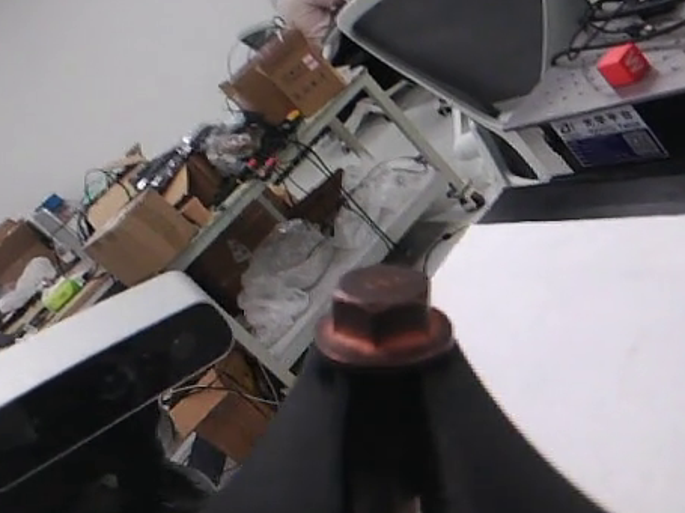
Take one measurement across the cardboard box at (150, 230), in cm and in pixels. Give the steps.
True size ≈ 30.6 cm
Edge pixels: (109, 272), (173, 208)
Size in pixels = √((173 − 109)² + (272 − 208)²) = 91 px
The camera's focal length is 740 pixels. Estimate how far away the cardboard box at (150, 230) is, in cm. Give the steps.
Depth = focal length × true size / size in pixels = 740 × 30.6 / 91 = 248.8 cm
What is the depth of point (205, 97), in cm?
474.1
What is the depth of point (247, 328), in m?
2.923
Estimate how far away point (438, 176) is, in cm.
319.4
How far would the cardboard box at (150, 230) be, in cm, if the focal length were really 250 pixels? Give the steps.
Depth = focal length × true size / size in pixels = 250 × 30.6 / 91 = 84.1 cm
